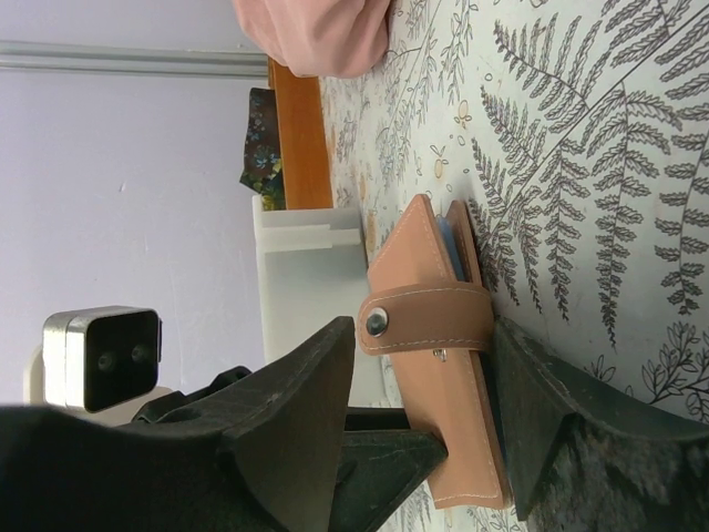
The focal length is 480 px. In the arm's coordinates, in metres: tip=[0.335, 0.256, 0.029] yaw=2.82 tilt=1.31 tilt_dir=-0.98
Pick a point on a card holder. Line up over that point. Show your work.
Card holder: at (425, 313)
Spot straight below the gripper: (423, 330)
Gap right in the picture ≈ -0.003 m
Gap up in the picture ≈ 0.004 m
Picture right, in the arm's axes = (cos(yaw), sin(yaw)) = (cos(2.82), sin(2.82)) = (-0.949, 0.316)
Picture up, in the arm's axes = (-sin(yaw), cos(yaw)) = (-0.316, -0.949)
Move = gap right × picture right + gap up × picture up = -0.003 × (-0.949, 0.316) + 0.004 × (-0.316, -0.949) = (0.002, -0.005) m
Target = tip + move = (0.335, 0.256) + (0.002, -0.005) = (0.337, 0.251) m
Length of the move = √(0.002² + (-0.005)²) = 0.005 m
Lined up already (within 0.02 m)? 0.005 < 0.02, so yes
